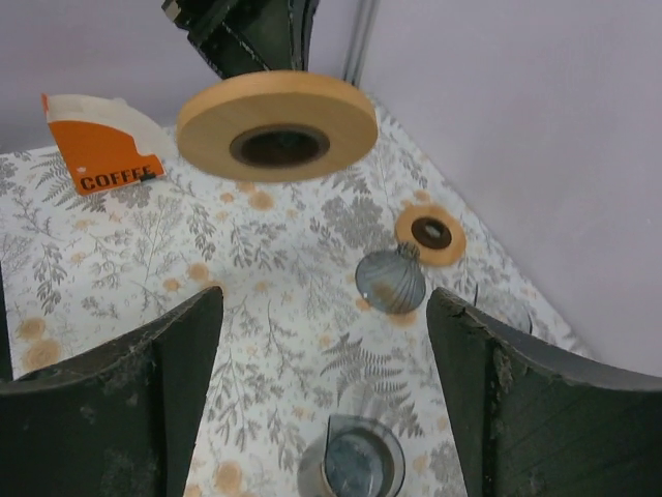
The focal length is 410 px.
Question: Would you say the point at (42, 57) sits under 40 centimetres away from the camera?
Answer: no

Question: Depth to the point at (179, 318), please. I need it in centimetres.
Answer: Roughly 11.1 centimetres from the viewpoint.

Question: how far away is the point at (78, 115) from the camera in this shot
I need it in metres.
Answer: Somewhere near 0.524 metres.

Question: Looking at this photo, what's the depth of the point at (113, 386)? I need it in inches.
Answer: Somewhere near 2.9 inches.

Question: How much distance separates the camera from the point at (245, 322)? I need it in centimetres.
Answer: 53.3 centimetres, roughly.

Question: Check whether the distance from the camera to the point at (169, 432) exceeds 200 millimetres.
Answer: no

